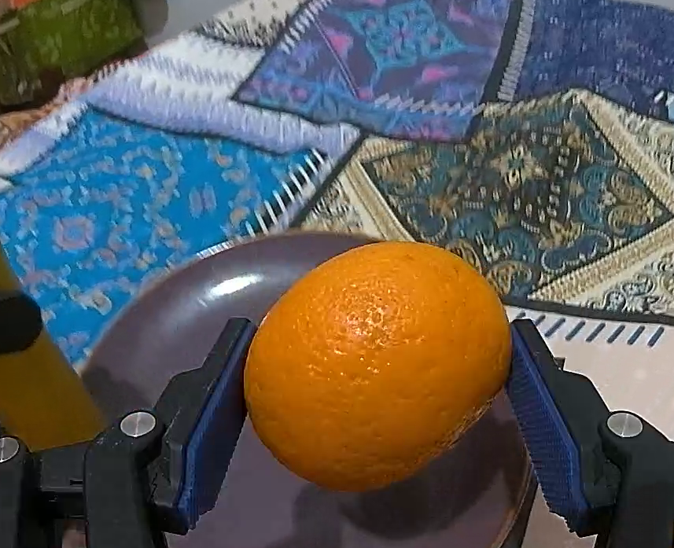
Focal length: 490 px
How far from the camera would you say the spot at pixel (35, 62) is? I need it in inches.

43.6

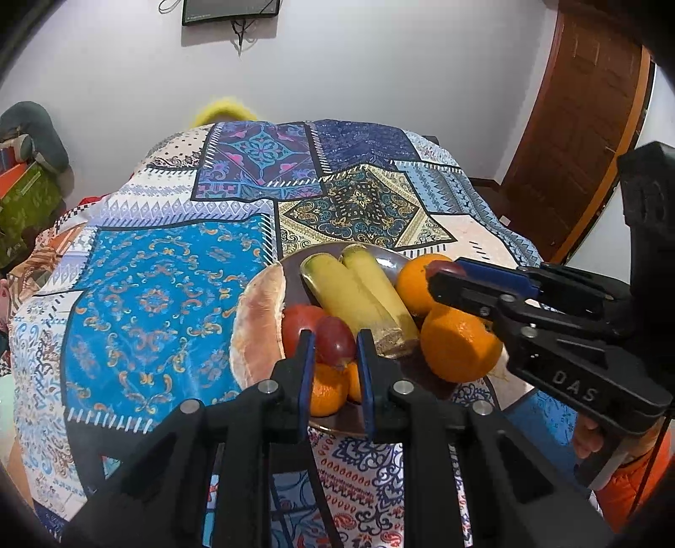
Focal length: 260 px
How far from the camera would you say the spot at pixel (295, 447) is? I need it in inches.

5.8

